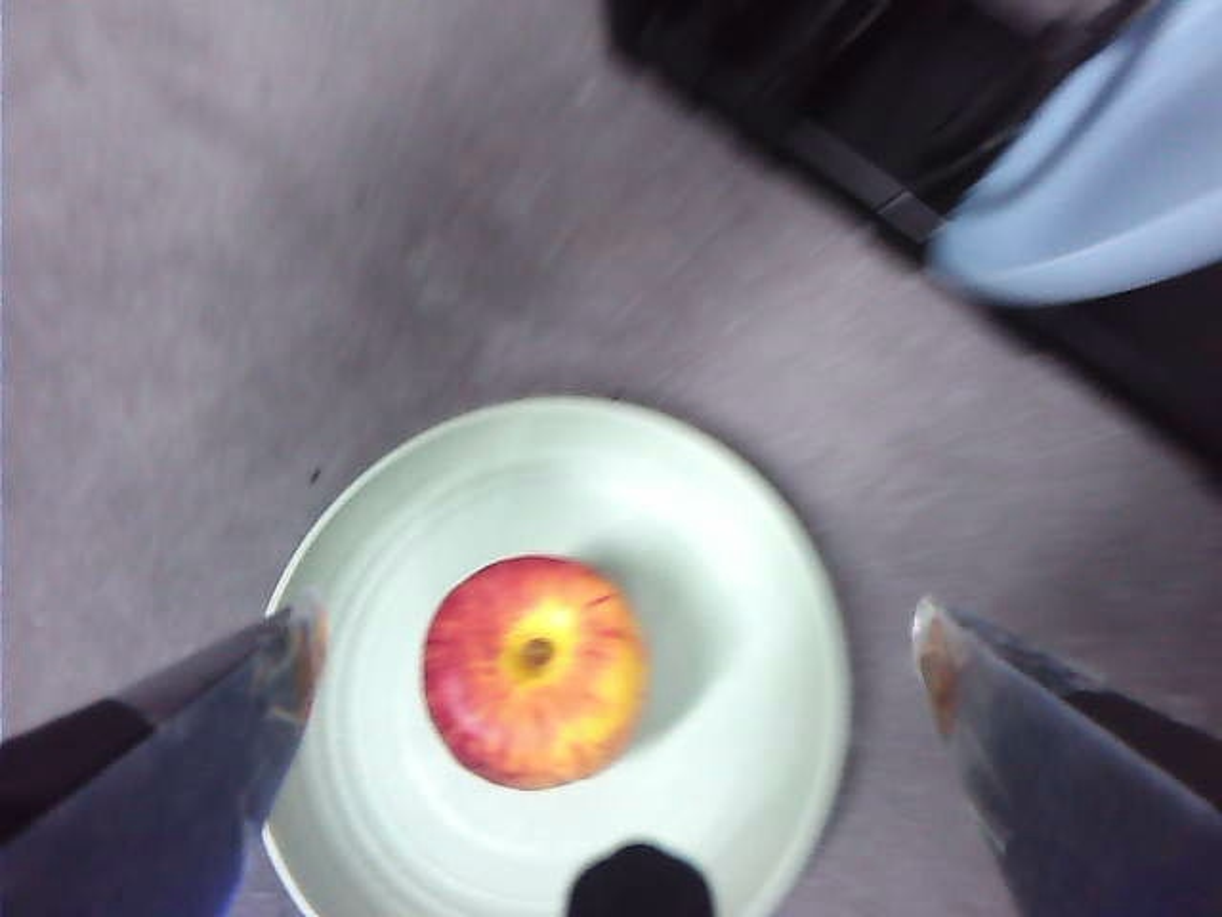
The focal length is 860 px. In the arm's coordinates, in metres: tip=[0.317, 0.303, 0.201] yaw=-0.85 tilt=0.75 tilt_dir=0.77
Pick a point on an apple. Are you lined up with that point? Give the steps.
Apple: at (535, 669)
Spot straight below the gripper: (637, 702)
Offset right in the image ≈ -0.030 m
Offset up in the image ≈ 0.009 m
Image right, in the arm's axes = (cos(yaw), sin(yaw)) = (cos(-0.85), sin(-0.85)) = (0.660, -0.751)
Image up, in the arm's axes = (-sin(yaw), cos(yaw)) = (0.751, 0.660)
Move = offset right × image right + offset up × image up = -0.030 × (0.660, -0.751) + 0.009 × (0.751, 0.660) = (-0.013, 0.028) m
New position = tip + move = (0.317, 0.303) + (-0.013, 0.028) = (0.304, 0.331) m
Distance to move = √((-0.013)² + 0.028²) = 0.031 m
Lined up (within 0.02 m)? 0.031 ≥ 0.02, so no
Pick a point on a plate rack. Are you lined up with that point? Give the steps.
Plate rack: at (841, 98)
Spot straight below the gripper: (637, 702)
Offset right in the image ≈ 0.079 m
Offset up in the image ≈ 0.240 m
Image right, in the arm's axes = (cos(yaw), sin(yaw)) = (cos(-0.85), sin(-0.85)) = (0.660, -0.751)
Image up, in the arm's axes = (-sin(yaw), cos(yaw)) = (0.751, 0.660)
Move = offset right × image right + offset up × image up = 0.079 × (0.660, -0.751) + 0.240 × (0.751, 0.660) = (0.232, 0.099) m
New position = tip + move = (0.317, 0.303) + (0.232, 0.099) = (0.549, 0.402) m
Distance to move = √(0.232² + 0.099²) = 0.252 m
Lined up (within 0.02 m)? 0.252 ≥ 0.02, so no
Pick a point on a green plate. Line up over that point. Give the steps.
Green plate: at (743, 574)
Spot straight below the gripper: (637, 702)
Offset right in the image ≈ 0.036 m
Offset up in the image ≈ 0.051 m
Image right, in the arm's axes = (cos(yaw), sin(yaw)) = (cos(-0.85), sin(-0.85)) = (0.660, -0.751)
Image up, in the arm's axes = (-sin(yaw), cos(yaw)) = (0.751, 0.660)
Move = offset right × image right + offset up × image up = 0.036 × (0.660, -0.751) + 0.051 × (0.751, 0.660) = (0.062, 0.007) m
New position = tip + move = (0.317, 0.303) + (0.062, 0.007) = (0.379, 0.310) m
Distance to move = √(0.062² + 0.007²) = 0.062 m
Lined up before the move (within 0.02 m)? 0.062 ≥ 0.02, so no
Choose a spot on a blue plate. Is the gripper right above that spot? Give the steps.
Blue plate: at (1098, 193)
Spot straight below the gripper: (637, 702)
Offset right in the image ≈ 0.115 m
Offset up in the image ≈ 0.117 m
Image right, in the arm's axes = (cos(yaw), sin(yaw)) = (cos(-0.85), sin(-0.85)) = (0.660, -0.751)
Image up, in the arm's axes = (-sin(yaw), cos(yaw)) = (0.751, 0.660)
Move = offset right × image right + offset up × image up = 0.115 × (0.660, -0.751) + 0.117 × (0.751, 0.660) = (0.164, -0.009) m
New position = tip + move = (0.317, 0.303) + (0.164, -0.009) = (0.481, 0.294) m
Distance to move = √(0.164² + (-0.009)²) = 0.164 m
Lined up (within 0.02 m)? 0.164 ≥ 0.02, so no
